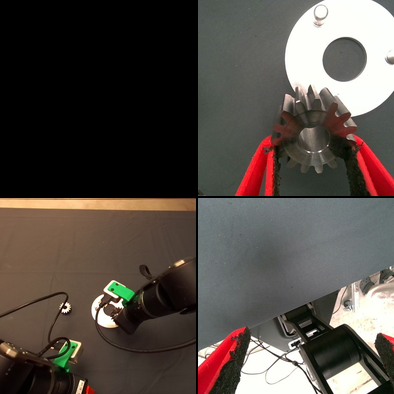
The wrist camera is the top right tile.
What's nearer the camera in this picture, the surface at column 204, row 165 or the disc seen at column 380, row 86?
the disc seen at column 380, row 86
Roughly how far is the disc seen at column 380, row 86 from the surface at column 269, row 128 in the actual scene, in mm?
around 145 mm
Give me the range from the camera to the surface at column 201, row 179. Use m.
around 0.23 m
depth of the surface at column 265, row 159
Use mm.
around 79 mm
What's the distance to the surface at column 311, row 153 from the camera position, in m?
around 0.08 m
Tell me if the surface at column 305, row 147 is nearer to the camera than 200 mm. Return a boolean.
true
